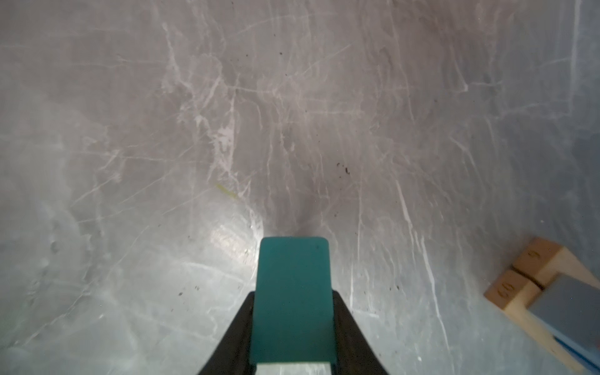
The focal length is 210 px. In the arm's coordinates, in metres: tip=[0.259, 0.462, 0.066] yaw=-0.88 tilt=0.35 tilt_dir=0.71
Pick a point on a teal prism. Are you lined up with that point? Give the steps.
Teal prism: at (292, 269)
Where the gripper would land: (290, 302)
Error right in the image ~ 0.000 m
Error up in the image ~ 0.018 m
Image right, in the arm's axes = (cos(yaw), sin(yaw)) = (cos(-0.88), sin(-0.88)) = (0.637, -0.771)
Image up, in the arm's axes = (-sin(yaw), cos(yaw)) = (0.771, 0.637)
Move = error right * image right + error up * image up = 0.000 * (0.637, -0.771) + 0.018 * (0.771, 0.637) = (0.014, 0.011) m
New position = tip + move = (0.259, 0.462) + (0.014, 0.011) = (0.273, 0.473) m
Distance to move = sqrt(0.014**2 + 0.011**2) = 0.018 m
Lined up (within 0.02 m)? 0.018 < 0.02, so yes
